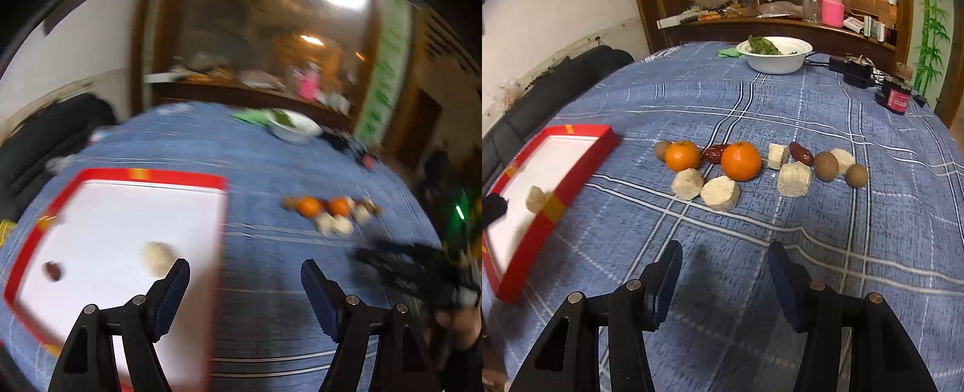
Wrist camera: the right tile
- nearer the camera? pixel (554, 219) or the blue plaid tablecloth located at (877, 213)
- It looks like the blue plaid tablecloth located at (877, 213) is nearer.
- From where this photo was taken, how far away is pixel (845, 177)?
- About 16.0 cm from the camera.
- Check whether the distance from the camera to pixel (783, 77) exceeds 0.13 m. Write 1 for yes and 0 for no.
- 1
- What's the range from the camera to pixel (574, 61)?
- About 81.3 cm.
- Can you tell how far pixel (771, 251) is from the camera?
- Pixel (771, 251) sits about 10.8 cm away.
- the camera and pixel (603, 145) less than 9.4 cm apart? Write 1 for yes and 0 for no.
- 0
